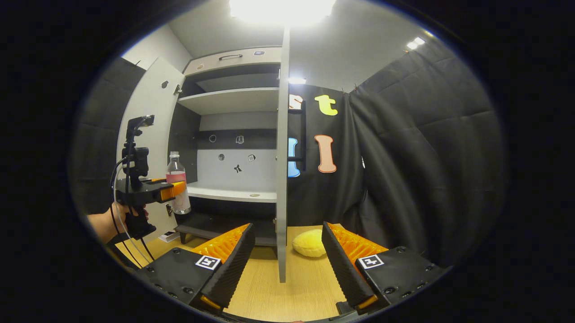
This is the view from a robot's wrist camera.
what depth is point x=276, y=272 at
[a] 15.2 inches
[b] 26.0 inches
a
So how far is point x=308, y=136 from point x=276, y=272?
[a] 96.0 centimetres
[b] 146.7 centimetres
a
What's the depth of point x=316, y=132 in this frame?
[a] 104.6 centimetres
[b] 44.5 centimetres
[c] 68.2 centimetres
a
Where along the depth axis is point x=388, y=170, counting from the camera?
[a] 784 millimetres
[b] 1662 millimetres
a
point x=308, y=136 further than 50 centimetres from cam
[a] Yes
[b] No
a
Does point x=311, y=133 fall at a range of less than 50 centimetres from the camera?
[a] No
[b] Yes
a
